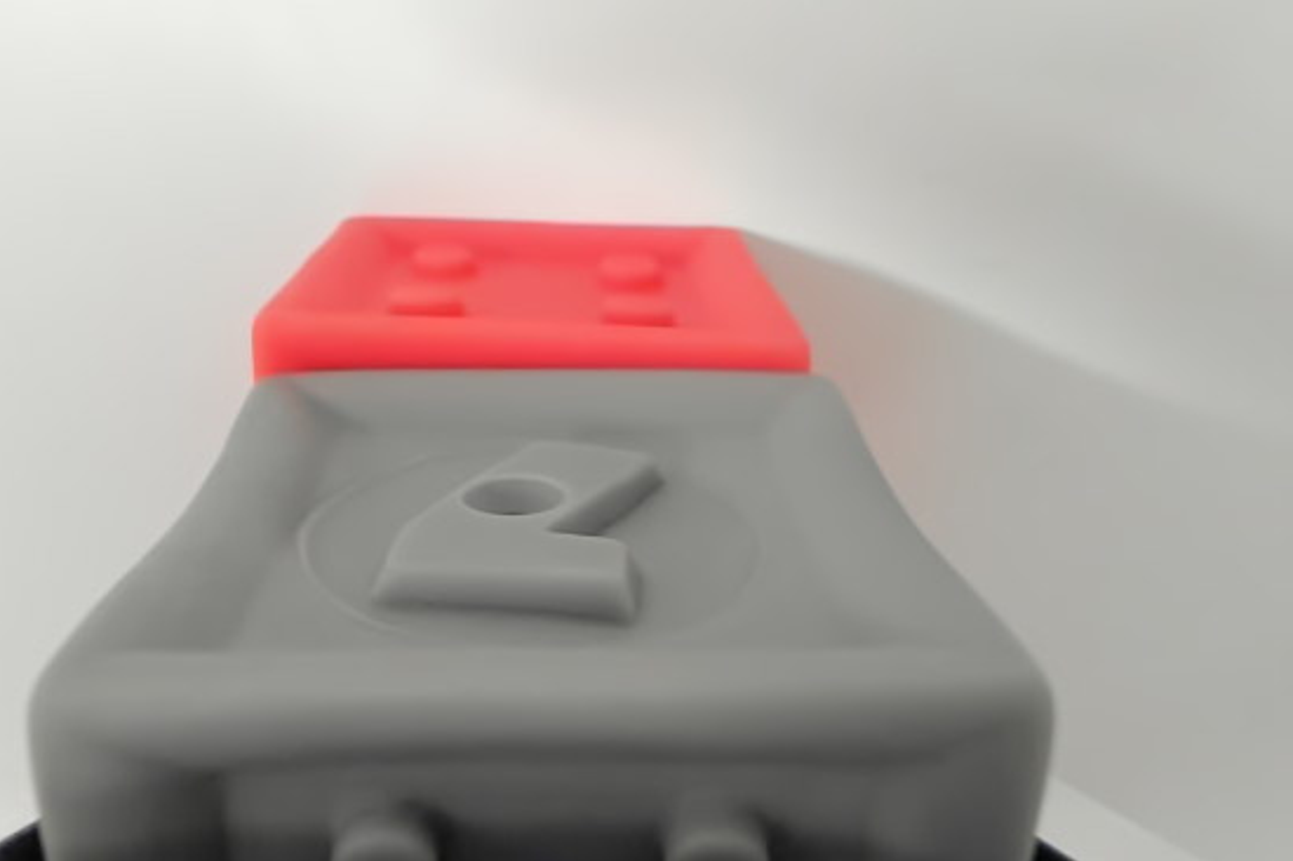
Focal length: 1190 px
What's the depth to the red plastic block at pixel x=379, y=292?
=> approx. 12.9 cm
